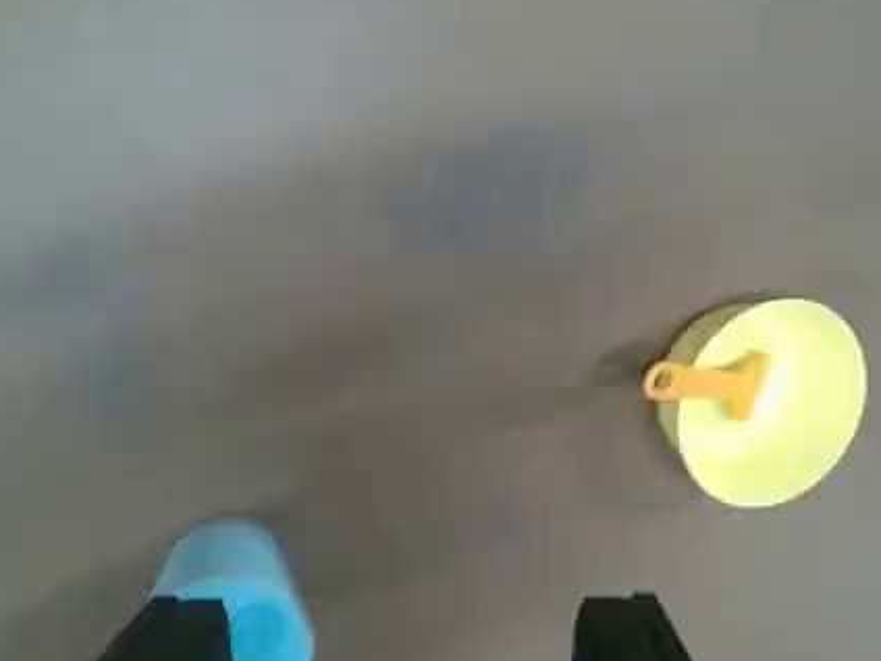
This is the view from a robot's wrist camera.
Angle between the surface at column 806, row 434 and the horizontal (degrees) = 62
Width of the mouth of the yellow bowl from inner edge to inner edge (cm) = 10.9
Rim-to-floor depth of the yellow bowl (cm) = 3.9
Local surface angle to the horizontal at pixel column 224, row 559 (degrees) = 82
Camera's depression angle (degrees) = 71
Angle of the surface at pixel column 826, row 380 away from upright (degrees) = 28
